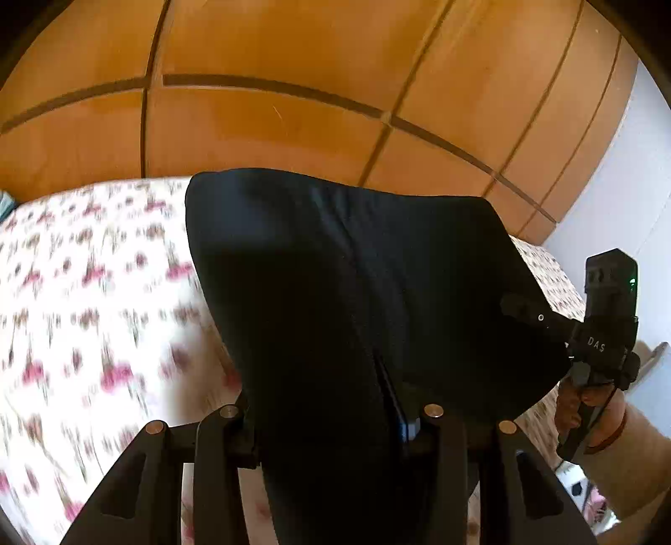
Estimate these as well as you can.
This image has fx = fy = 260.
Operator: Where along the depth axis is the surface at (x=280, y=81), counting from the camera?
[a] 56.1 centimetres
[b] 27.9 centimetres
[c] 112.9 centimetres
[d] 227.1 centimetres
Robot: [b]
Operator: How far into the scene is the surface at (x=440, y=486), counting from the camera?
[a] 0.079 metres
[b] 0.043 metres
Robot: [b]
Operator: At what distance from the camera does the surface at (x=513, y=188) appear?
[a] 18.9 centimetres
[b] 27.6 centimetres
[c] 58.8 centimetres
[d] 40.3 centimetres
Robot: [c]
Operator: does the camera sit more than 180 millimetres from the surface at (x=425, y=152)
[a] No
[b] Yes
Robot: [b]
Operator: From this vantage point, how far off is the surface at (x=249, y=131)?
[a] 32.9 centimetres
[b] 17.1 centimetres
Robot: [a]
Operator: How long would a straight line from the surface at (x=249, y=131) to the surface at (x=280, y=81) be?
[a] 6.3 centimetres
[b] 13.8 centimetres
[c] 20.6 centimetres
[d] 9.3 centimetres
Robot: [d]
